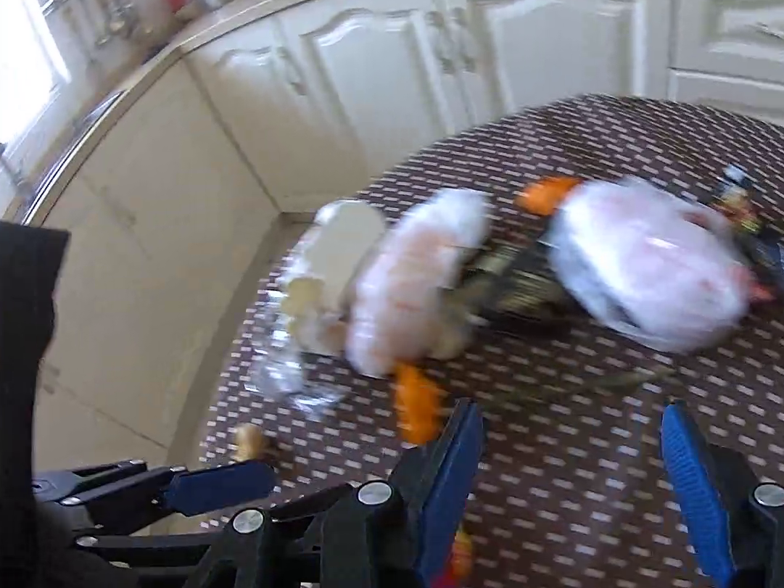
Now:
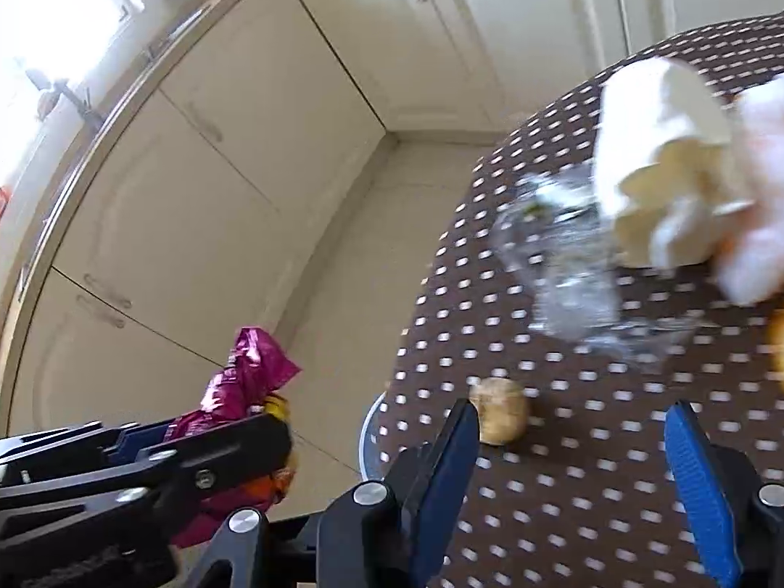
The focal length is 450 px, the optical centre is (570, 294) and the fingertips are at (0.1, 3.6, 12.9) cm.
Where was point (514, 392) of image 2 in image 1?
[255, 432]
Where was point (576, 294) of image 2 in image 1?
[277, 369]
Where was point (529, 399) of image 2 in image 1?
[268, 437]
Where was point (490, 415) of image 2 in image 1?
[240, 446]
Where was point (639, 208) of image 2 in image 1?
[294, 316]
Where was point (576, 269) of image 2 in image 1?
[280, 353]
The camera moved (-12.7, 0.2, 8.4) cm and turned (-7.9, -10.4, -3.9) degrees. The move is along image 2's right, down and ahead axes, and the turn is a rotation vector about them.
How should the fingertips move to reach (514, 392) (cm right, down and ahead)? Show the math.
Match in image 1: (255, 432)
Lens distortion: too large to triangulate
Estimated depth ≈ 16.4 cm
Right of the camera = (x − centre x) × depth ÷ focal length = (514 − 570) × 16.4 ÷ 450 = -2.0 cm
Down from the camera = (y − centre y) × depth ÷ focal length = (392 − 294) × 16.4 ÷ 450 = 3.6 cm
From the fingertips = (right, down, depth) − fingertips = (-2.0, 3.6, 16.4) − (0.1, 3.6, 12.9) = (-2.1, 0.0, 3.5) cm
Is that point where the fingertips would close? no
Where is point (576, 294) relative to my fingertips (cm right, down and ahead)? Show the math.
Match in image 1: (277, 369)
Lens distortion: too large to triangulate
Estimated depth ≈ 16.6 cm
Right of the camera = (x − centre x) × depth ÷ focal length = (576 − 570) × 16.6 ÷ 450 = 0.2 cm
Down from the camera = (y − centre y) × depth ÷ focal length = (294 − 294) × 16.6 ÷ 450 = 0.0 cm
From the fingertips = (right, down, depth) − fingertips = (0.2, 0.0, 16.6) − (0.1, 3.6, 12.9) = (0.1, -3.6, 3.7) cm
Is that point where the fingertips would close? no
